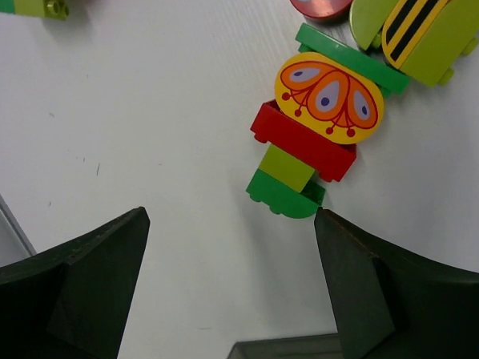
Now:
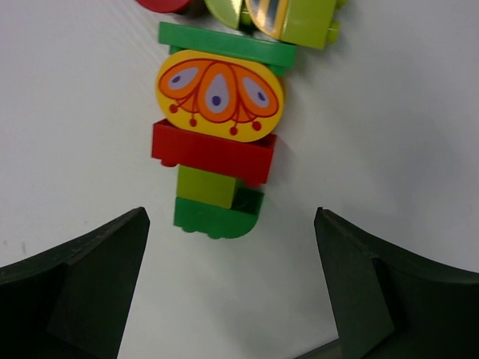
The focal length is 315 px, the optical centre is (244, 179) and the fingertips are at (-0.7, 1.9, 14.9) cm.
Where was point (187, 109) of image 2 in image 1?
[297, 100]
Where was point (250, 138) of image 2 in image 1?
[342, 141]
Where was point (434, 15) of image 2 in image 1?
out of view
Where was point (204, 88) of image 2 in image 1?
[319, 88]
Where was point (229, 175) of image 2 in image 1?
[310, 166]
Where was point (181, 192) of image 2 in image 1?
[263, 166]
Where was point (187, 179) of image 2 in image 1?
[273, 158]
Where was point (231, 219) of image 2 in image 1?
[296, 201]
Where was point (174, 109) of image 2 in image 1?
[286, 97]
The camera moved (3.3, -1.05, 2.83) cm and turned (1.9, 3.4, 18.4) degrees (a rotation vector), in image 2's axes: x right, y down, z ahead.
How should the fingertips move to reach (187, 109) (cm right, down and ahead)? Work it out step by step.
In image 1: (297, 100)
Lens distortion: small
With the camera's turn undone = (297, 100) rotated by (-1.9, -3.4, -18.4) degrees = (252, 102)
Parallax in x = 252 - 187 = 65 px
Pixels from centre = 252 - 244 = 8 px
Depth = (focal length * move right - pixels from centre * move ahead) / parallax = (315 * 3.3 - 8 * 2.83) / 65 = (1039.5 - 22.64) / 65 = 1016.86 / 65 = 15.6 cm
Right of the camera = (x - centre x) * depth / focal length = (187 - 244) * 15.6 / 315 = -2.8 cm
Down from the camera = (y - centre y) * depth / focal length = (109 - 179) * 15.6 / 315 = -3.5 cm
Offset = (right, down, depth) - fingertips = (-2.8, -3.5, 15.6) - (-0.7, 1.9, 14.9) = (-2.1, -5.4, 0.7) cm
If I closed now, would that point be between the fingertips? no
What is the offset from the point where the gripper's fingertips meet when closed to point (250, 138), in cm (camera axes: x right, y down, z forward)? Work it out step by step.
In image 1: (342, 141)
Lens distortion: small
With the camera's turn undone = (342, 141) rotated by (-1.9, -3.4, -18.4) degrees = (307, 126)
Parallax in x = 307 - 250 = 57 px
Pixels from centre = 307 - 244 = 63 px
Depth = (focal length * move right - pixels from centre * move ahead) / parallax = (315 * 3.3 - 63 * 2.83) / 57 = (1039.5 - 178.29) / 57 = 861.21 / 57 = 15.1 cm
Right of the camera = (x - centre x) * depth / focal length = (250 - 244) * 15.1 / 315 = 0.3 cm
Down from the camera = (y - centre y) * depth / focal length = (138 - 179) * 15.1 / 315 = -2.0 cm
Offset = (right, down, depth) - fingertips = (0.3, -2.0, 15.1) - (-0.7, 1.9, 14.9) = (1.0, -3.9, 0.2) cm
If I closed now, would that point be between the fingertips? no
